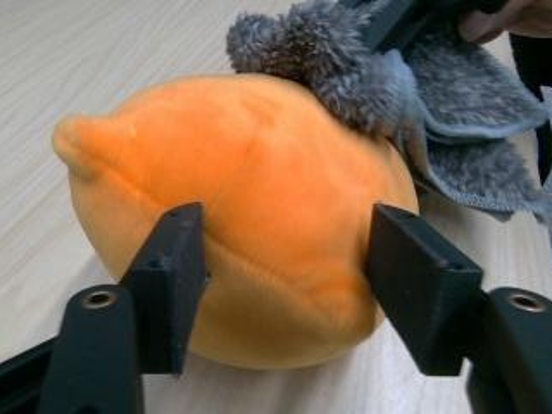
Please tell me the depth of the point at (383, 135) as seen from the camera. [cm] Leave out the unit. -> 14.5
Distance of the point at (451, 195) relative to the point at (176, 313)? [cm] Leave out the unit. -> 15.3
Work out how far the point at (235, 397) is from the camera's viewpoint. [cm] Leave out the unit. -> 15.6
